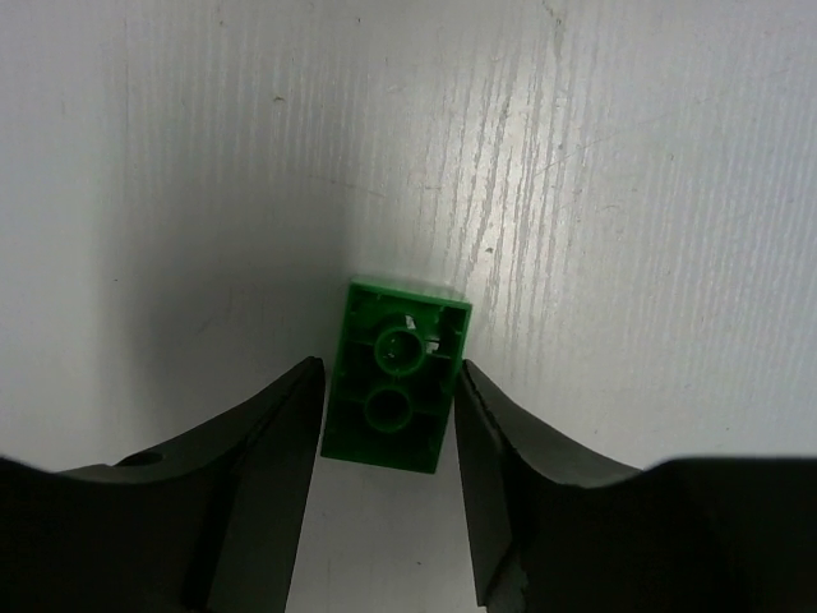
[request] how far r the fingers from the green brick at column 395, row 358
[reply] approx 19mm
